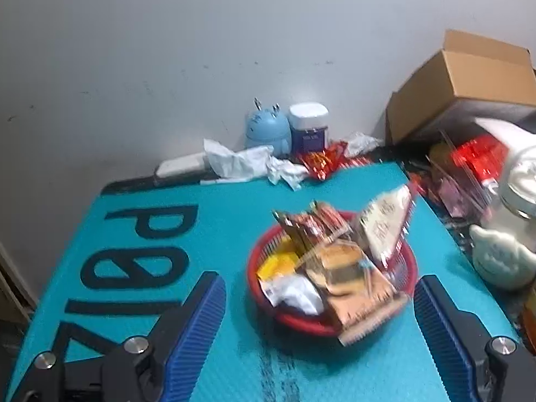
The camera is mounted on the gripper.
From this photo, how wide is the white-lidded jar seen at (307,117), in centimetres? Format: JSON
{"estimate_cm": 6.6}
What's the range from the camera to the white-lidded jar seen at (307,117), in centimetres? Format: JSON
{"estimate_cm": 59.8}
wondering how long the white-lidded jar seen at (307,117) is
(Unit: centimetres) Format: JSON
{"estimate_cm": 9.6}
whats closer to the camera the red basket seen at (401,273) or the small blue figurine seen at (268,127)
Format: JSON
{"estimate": "red basket"}
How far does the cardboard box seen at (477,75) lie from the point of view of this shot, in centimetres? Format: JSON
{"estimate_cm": 48.4}
